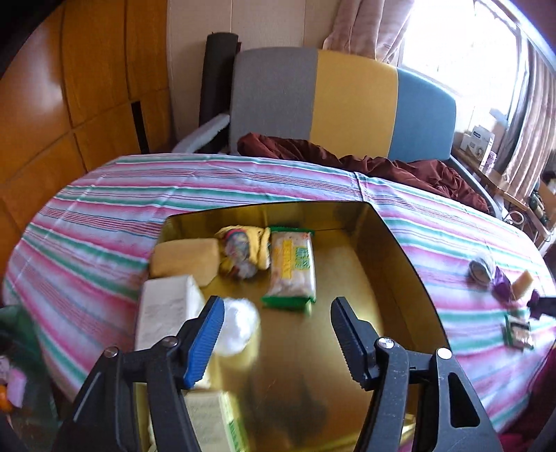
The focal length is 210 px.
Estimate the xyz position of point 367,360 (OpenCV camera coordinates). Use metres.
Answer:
(0.035, 0.045, 0.067)

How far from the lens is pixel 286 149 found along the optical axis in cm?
54.1

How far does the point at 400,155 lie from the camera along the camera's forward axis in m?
0.84

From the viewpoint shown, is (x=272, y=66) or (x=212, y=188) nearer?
(x=212, y=188)

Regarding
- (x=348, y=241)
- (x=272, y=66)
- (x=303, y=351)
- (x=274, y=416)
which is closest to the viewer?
(x=274, y=416)

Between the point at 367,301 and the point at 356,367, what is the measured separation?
17.5cm

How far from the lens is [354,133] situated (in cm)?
82.2

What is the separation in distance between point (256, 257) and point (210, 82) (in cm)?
104.5

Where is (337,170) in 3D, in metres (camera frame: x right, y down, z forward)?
(0.138, -0.165, 0.449)

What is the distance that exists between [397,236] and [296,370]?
0.854ft

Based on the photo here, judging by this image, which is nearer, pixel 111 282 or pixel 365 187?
pixel 111 282

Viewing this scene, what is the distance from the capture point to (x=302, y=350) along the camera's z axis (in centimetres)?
19.3

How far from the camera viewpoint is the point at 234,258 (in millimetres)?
227

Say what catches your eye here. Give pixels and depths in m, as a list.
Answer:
- cracker pack (291,269): 0.236 m
- gold box (399,264): 0.221 m

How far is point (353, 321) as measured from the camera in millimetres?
89

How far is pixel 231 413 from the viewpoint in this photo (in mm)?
137

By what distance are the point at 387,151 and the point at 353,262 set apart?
839 millimetres

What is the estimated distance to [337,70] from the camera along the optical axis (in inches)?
26.65
